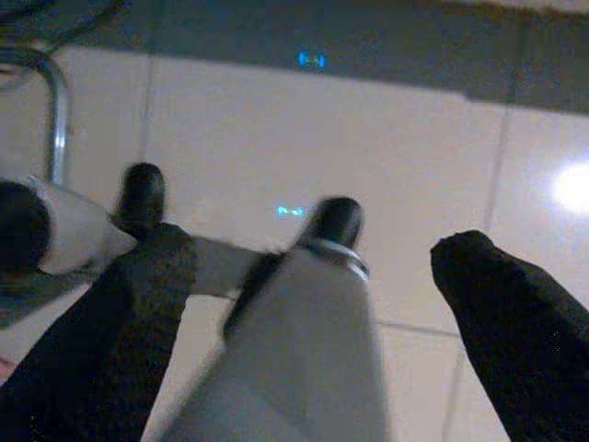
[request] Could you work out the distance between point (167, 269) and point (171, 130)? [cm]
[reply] 58.0
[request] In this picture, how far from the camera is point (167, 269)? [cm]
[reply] 8.3
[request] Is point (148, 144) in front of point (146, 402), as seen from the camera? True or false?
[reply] false
